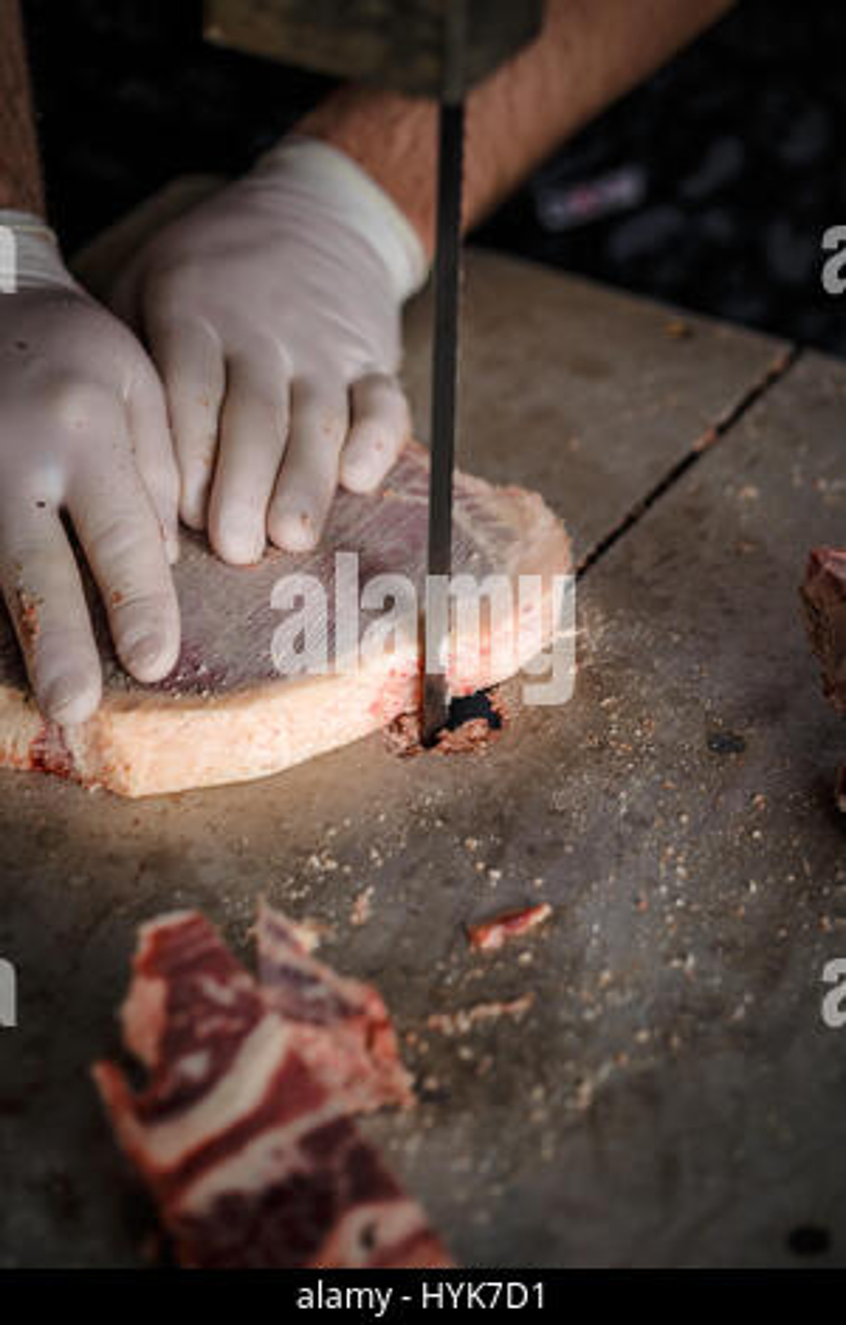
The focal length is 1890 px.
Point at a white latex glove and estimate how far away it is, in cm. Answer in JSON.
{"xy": [277, 342], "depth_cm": 74.7}
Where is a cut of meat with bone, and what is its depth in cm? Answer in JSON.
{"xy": [246, 1123], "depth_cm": 54.1}
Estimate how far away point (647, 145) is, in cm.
105.9
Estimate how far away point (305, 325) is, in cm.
75.7
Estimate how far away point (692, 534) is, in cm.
76.6
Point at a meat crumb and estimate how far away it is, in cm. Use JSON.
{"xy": [509, 926], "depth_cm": 61.3}
